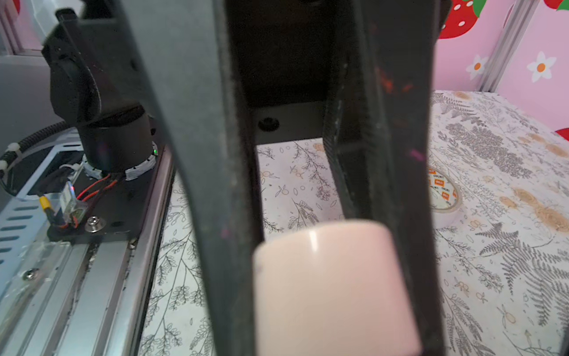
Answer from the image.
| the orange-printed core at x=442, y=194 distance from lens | 37.3 centimeters. |
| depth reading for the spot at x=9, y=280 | 26.0 centimeters. |
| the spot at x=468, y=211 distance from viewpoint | 35.7 centimeters. |
